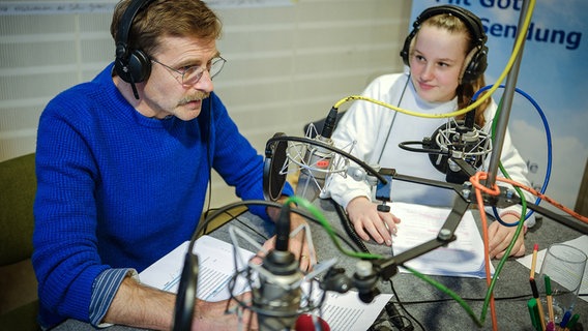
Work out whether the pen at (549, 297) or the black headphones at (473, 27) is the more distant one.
The black headphones.
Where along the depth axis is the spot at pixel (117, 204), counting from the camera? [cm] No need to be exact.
183 cm.
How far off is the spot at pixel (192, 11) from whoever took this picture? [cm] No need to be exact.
175 cm.
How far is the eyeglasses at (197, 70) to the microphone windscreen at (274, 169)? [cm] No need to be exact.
33 cm.
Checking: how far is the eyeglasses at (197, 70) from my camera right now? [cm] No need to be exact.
179 cm.
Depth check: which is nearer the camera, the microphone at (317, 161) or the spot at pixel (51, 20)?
The microphone at (317, 161).
